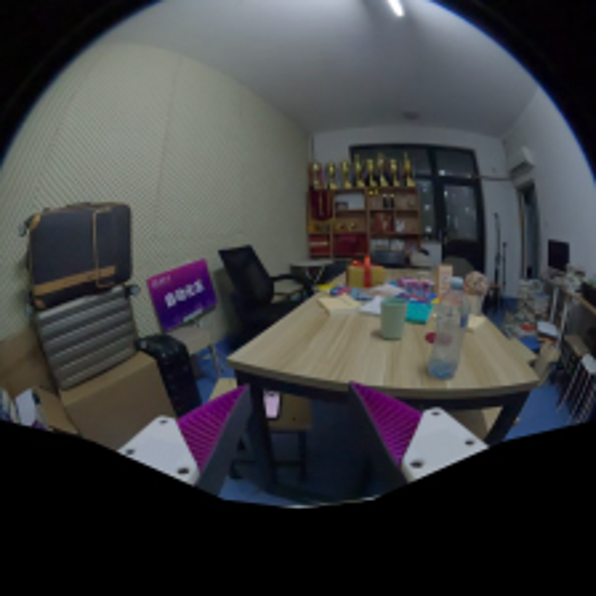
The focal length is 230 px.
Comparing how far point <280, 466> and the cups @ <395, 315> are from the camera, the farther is point <280, 466>.
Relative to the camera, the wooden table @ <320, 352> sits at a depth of 0.6 metres.
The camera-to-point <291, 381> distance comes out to 0.5 metres.
